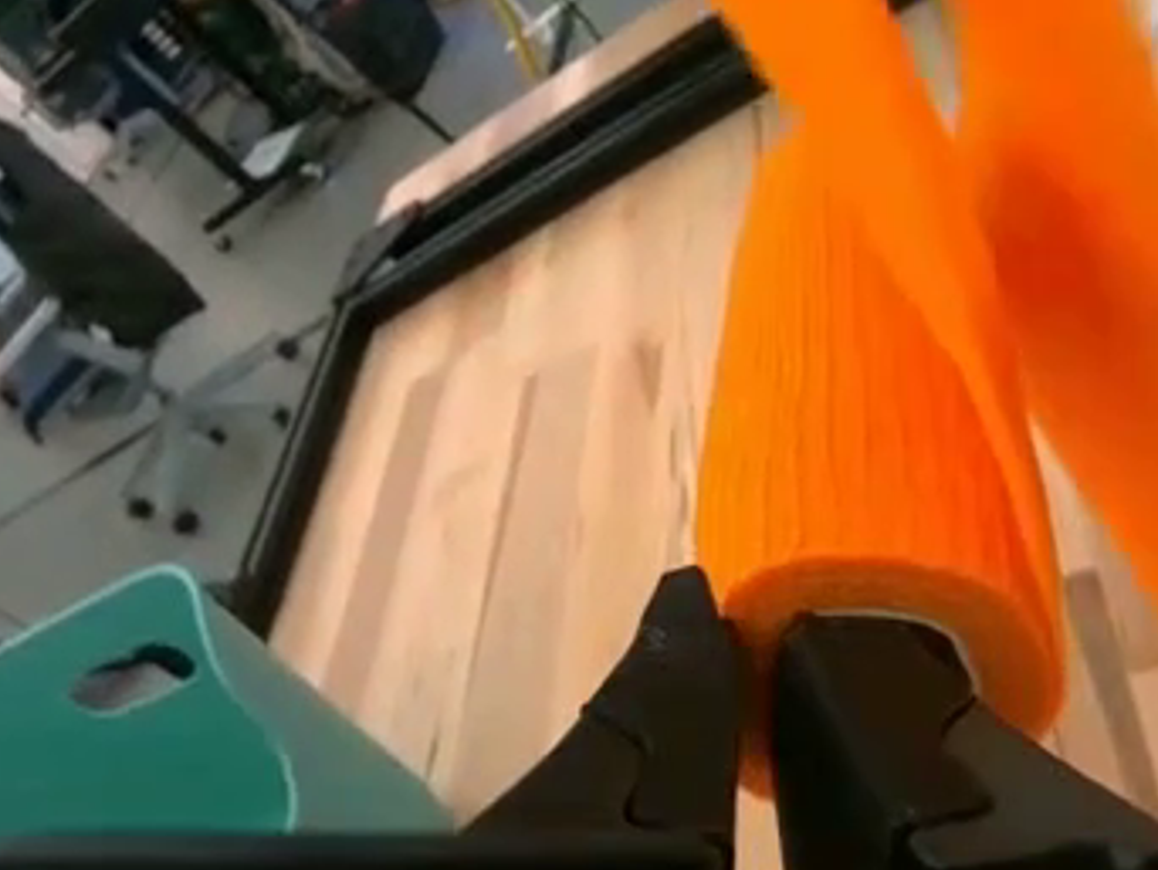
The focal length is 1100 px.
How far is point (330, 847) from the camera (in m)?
0.04
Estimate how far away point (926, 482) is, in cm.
9.7
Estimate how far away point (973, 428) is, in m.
0.11
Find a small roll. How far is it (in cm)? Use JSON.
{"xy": [851, 482], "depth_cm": 9.7}
